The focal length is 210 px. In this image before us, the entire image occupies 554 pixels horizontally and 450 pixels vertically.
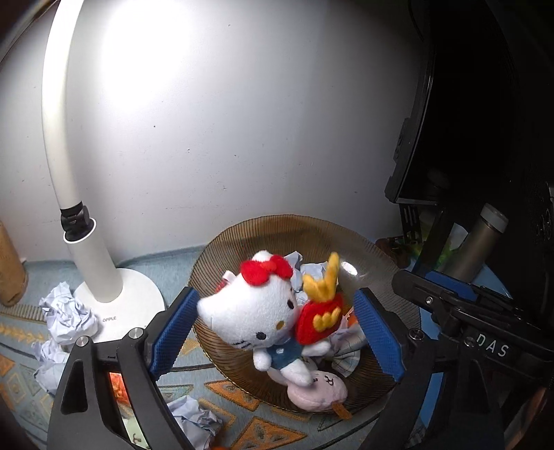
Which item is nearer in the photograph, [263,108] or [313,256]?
[263,108]

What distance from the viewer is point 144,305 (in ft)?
0.700

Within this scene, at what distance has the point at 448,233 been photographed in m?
0.302

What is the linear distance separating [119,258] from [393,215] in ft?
1.722

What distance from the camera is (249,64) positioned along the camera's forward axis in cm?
17.9

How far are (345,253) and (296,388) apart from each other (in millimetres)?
228

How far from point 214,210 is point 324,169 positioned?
0.548 ft

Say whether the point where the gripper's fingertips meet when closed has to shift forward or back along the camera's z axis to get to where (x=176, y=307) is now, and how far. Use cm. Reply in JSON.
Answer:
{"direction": "back", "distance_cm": 4.2}

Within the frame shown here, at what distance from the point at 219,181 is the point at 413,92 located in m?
0.354

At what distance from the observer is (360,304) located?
4.08 inches

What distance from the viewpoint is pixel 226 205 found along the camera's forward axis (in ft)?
0.919

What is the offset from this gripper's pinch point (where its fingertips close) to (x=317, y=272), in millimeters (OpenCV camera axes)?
(57, 20, 141)

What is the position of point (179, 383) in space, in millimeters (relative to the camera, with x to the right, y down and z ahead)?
(-100, 160, 165)

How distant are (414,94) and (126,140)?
1.428ft

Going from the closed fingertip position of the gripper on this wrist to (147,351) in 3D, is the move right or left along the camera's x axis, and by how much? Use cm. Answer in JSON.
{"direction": "left", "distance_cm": 4.8}

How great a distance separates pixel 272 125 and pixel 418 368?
260 millimetres

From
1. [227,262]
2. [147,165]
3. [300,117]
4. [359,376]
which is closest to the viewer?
[359,376]

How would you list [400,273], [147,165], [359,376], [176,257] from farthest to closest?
[176,257] > [147,165] > [359,376] > [400,273]

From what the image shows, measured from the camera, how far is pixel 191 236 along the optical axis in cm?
28.9

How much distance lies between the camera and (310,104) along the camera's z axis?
23.0 cm

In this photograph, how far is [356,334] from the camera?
182mm

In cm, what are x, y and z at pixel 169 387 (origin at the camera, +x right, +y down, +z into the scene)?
(-11.0, 16.3, 15.8)

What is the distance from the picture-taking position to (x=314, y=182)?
30.4 cm

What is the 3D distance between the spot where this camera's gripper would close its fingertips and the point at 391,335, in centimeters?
7.8

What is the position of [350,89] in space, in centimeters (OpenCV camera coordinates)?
(10.3, -19.2, 22.8)

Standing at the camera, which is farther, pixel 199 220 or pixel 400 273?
pixel 199 220

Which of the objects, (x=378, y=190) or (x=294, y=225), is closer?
(x=294, y=225)
